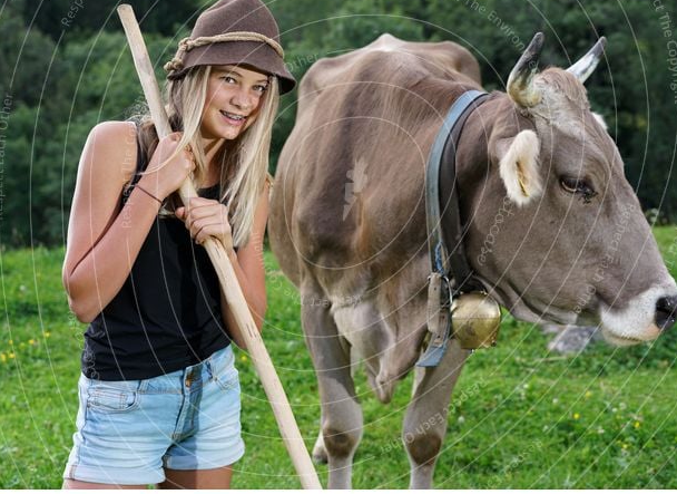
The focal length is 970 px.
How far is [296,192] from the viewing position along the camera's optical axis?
506 centimetres

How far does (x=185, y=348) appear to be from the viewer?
3030mm

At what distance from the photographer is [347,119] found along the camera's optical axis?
192 inches

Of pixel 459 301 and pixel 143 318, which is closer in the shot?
pixel 143 318

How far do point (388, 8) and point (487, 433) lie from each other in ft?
31.1

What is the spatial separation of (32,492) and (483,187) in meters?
2.02

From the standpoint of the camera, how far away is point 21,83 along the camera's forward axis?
105 feet

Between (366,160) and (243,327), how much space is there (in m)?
1.75

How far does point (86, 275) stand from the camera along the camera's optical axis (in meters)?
2.76

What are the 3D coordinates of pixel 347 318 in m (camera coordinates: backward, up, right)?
(-4.81, -0.35, 0.05)

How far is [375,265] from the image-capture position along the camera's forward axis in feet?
14.7

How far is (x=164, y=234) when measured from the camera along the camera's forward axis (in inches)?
120

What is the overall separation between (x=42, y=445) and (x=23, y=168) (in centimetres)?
2427

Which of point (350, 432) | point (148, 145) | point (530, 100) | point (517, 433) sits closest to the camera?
point (148, 145)

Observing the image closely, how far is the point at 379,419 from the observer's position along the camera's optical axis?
20.4 feet

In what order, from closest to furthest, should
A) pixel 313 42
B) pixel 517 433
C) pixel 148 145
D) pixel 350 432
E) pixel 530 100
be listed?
pixel 148 145, pixel 530 100, pixel 350 432, pixel 517 433, pixel 313 42

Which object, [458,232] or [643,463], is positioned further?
[643,463]

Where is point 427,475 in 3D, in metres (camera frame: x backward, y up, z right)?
(-5.14, -1.21, 0.47)

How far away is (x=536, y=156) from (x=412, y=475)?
7.54ft

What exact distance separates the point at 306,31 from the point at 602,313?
10.9 m

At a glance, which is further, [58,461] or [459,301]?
[58,461]

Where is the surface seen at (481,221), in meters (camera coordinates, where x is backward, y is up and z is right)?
(-3.86, 0.10, 0.57)

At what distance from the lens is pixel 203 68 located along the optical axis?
3.03 meters
